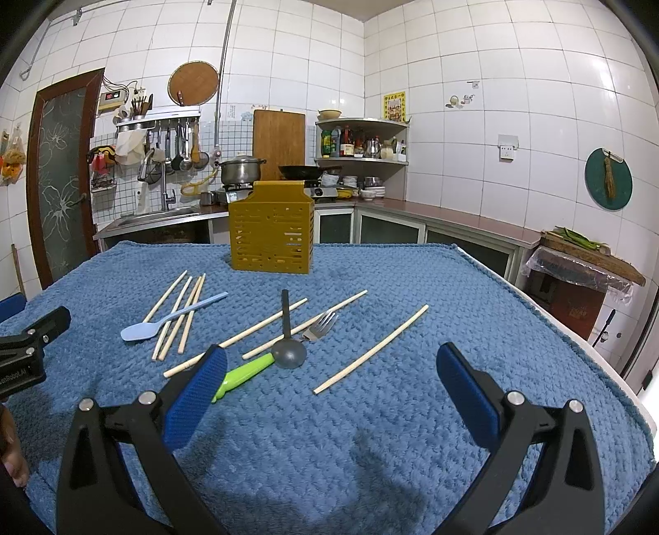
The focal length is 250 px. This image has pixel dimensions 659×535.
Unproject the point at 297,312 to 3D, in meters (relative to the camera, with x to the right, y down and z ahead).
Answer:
(-0.044, 0.056, 0.331)

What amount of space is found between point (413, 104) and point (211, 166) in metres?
1.579

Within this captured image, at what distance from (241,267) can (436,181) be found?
1.640m

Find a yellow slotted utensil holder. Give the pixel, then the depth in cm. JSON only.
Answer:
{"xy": [271, 236], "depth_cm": 43.4}

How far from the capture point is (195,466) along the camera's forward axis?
119 millimetres

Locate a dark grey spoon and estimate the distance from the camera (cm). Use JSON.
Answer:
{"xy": [288, 351], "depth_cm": 23.8}

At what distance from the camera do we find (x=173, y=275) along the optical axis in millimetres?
417

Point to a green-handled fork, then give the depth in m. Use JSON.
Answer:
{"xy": [246, 372], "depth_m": 0.210}

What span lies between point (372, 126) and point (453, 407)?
200.8cm

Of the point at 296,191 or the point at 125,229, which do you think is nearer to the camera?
the point at 296,191

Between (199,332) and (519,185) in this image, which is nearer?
(199,332)

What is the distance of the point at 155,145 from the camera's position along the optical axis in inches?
46.58

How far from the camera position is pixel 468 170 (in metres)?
1.415

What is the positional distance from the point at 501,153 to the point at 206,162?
1.895 m

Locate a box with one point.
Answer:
(577, 283)

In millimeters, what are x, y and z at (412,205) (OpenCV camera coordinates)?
(545, -434, 1600)

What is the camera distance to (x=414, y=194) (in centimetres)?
183.3

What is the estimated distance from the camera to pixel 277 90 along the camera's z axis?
154.2 cm

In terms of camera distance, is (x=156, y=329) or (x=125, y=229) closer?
(x=156, y=329)

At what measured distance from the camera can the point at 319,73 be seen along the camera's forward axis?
65.51 inches

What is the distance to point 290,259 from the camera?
446 millimetres

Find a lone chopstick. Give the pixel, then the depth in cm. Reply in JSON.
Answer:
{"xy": [371, 351], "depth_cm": 25.3}

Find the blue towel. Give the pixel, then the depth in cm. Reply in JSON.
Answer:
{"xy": [473, 312], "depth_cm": 33.6}
